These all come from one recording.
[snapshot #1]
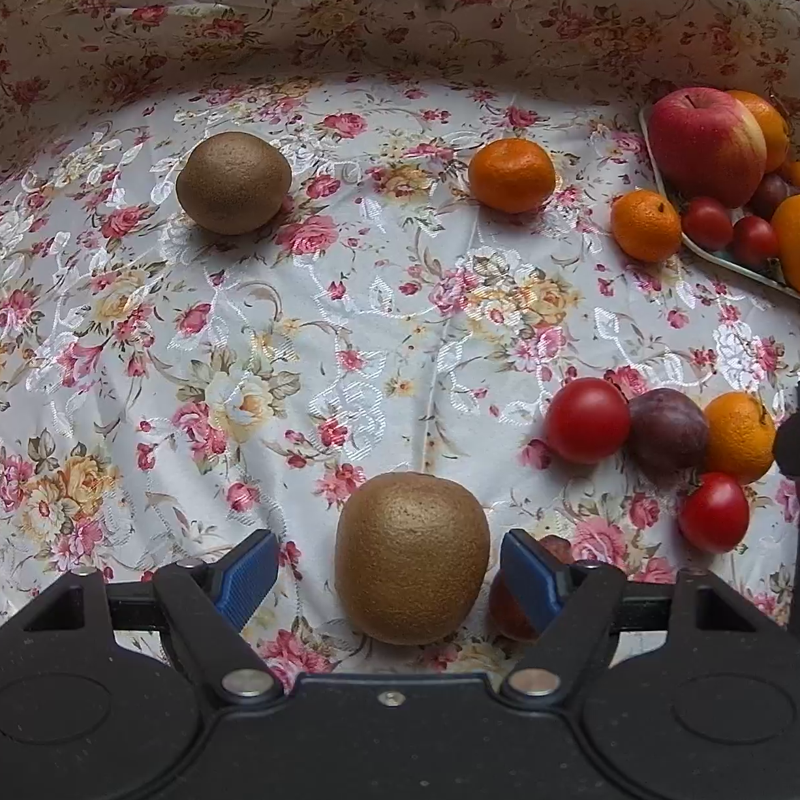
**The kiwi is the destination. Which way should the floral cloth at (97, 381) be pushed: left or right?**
Right

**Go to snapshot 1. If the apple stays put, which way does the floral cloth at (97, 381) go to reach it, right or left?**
Right

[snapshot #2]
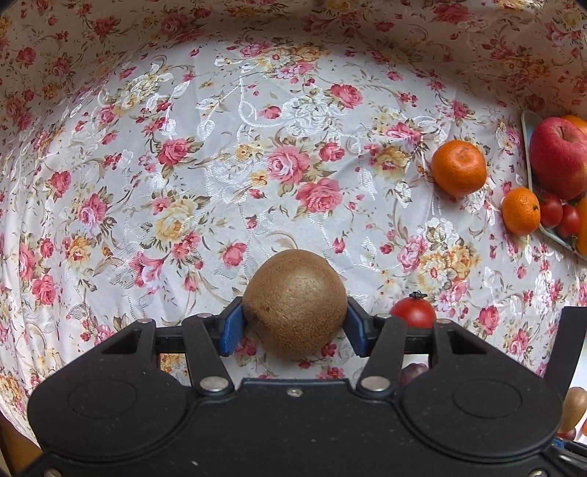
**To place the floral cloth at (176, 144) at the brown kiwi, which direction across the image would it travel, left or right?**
Right

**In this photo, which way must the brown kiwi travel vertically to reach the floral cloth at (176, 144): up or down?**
Up

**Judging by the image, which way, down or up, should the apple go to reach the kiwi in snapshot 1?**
Down

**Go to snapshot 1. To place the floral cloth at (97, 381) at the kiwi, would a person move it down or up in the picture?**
Down

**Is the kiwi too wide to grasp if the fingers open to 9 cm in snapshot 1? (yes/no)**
No

